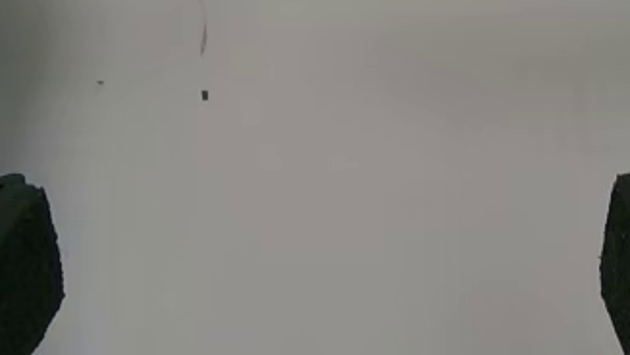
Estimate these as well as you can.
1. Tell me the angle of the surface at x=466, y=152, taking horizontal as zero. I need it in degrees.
0
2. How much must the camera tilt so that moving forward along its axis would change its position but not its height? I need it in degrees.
72
